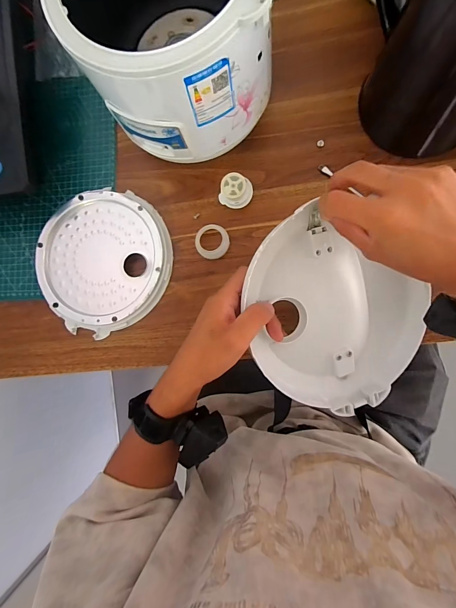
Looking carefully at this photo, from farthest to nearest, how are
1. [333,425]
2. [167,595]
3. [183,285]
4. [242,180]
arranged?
1. [333,425]
2. [183,285]
3. [242,180]
4. [167,595]

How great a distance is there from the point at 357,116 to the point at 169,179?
0.269m

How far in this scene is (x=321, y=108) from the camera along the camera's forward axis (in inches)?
16.45

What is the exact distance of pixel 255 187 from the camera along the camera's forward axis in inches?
16.52

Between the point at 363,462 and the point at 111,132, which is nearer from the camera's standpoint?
the point at 363,462

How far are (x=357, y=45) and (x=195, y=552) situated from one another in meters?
0.630

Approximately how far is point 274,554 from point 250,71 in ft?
1.417

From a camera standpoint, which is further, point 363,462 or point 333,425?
point 333,425

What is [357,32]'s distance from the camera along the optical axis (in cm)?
41.7

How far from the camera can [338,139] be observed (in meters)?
0.408

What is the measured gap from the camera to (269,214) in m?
0.417

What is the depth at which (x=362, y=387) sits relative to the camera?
34.4 cm

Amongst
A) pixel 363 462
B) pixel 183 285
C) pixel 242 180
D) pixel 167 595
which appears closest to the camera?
pixel 167 595

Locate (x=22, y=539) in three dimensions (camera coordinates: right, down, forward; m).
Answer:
(-0.486, 0.557, 0.726)

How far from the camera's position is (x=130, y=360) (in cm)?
43.5

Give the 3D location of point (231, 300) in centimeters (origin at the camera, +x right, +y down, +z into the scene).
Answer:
(0.3, -0.4, 28.9)

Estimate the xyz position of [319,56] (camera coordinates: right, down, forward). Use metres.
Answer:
(0.127, -0.345, 0.427)

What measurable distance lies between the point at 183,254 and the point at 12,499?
742 mm

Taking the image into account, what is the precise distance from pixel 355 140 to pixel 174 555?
0.503 metres

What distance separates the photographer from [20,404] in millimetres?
719

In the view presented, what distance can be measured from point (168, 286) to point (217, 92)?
23.6cm

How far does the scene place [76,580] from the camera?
272 mm

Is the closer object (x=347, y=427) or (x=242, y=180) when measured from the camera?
(x=242, y=180)
